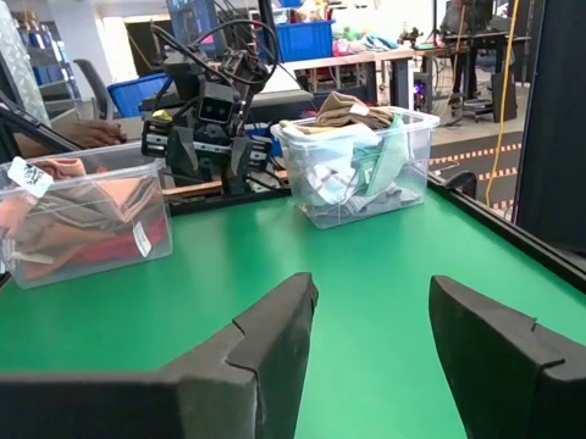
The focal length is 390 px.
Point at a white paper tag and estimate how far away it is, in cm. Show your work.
Location: (26, 174)
Opposite edges: (11, 167), (47, 188)
Span in pixels = √((47 − 11)² + (188 − 167)²) = 42 px
Actual span ≈ 5.2 cm
Depth = focal length × actual span ÷ span in pixels = 390 × 5.2 ÷ 42 = 48.3 cm
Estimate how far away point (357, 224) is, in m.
0.66
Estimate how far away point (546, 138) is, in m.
1.93
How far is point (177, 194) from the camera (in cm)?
81.7
